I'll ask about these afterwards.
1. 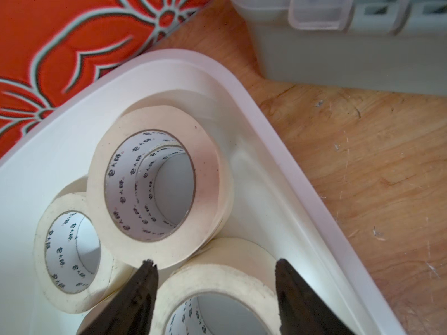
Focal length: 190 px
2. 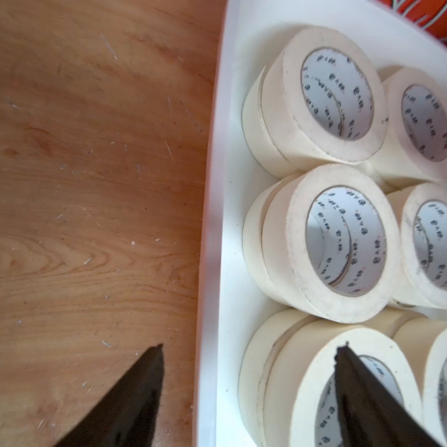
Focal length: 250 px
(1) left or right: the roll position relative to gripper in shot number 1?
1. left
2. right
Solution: 1
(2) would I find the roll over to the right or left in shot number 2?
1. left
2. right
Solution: 2
